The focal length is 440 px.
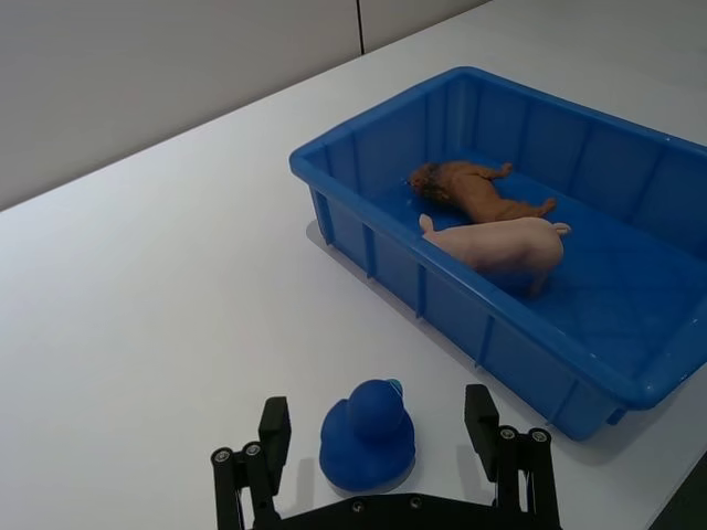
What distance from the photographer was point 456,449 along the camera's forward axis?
217 millimetres

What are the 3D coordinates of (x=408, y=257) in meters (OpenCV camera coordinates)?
(0.029, -0.001, 0.237)

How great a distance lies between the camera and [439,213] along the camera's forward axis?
0.330m

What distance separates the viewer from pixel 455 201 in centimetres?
31.1

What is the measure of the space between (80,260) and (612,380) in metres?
0.364

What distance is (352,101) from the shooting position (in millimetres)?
481

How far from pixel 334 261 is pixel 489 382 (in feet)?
0.443

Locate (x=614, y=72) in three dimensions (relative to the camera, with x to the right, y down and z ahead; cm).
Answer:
(28.3, -20.4, 47.1)

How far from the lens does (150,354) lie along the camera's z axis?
27.5 cm

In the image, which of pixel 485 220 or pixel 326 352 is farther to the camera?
pixel 485 220

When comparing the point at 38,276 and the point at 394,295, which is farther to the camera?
the point at 38,276

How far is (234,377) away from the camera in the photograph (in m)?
0.259

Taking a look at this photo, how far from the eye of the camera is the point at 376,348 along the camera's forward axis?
0.860 feet

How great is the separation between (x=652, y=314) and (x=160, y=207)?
376mm

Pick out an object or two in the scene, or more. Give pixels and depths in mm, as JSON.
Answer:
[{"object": "lion", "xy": [476, 191], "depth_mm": 298}, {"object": "pig", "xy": [494, 245], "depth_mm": 245}, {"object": "small blue duck toy", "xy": [367, 437], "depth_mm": 191}]

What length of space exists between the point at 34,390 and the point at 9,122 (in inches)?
10.12

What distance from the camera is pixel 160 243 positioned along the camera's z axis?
0.347m

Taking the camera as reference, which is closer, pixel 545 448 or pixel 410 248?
pixel 545 448
